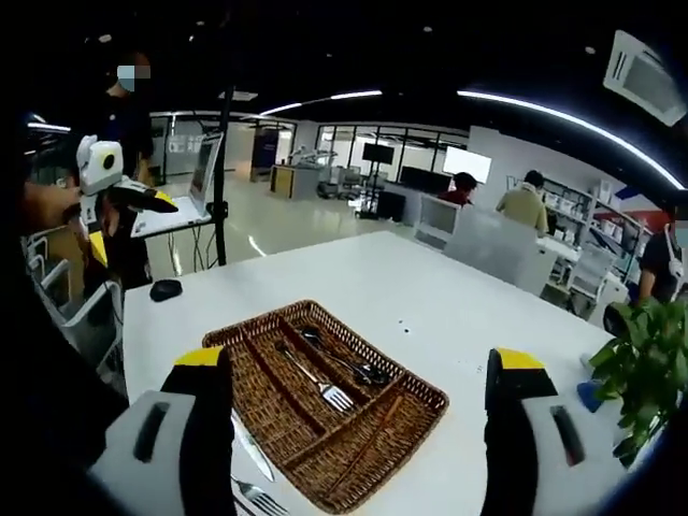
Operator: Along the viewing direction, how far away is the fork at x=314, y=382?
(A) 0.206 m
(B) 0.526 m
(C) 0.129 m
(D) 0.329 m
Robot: (D) 0.329 m
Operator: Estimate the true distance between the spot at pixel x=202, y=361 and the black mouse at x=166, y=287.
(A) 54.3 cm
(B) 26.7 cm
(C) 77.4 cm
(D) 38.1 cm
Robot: (A) 54.3 cm
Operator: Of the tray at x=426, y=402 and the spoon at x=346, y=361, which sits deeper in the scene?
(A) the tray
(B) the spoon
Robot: (B) the spoon
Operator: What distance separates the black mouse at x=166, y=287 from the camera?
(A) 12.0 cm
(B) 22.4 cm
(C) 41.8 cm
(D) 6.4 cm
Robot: (C) 41.8 cm
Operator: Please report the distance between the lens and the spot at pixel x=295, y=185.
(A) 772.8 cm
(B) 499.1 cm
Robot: (B) 499.1 cm
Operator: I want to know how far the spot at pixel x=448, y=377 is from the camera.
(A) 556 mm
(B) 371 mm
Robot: (B) 371 mm
